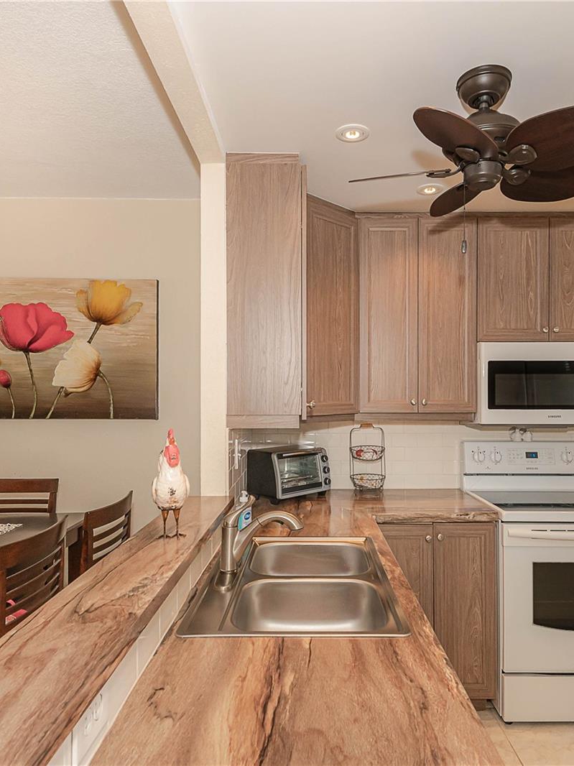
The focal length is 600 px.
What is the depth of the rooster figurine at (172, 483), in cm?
181.1
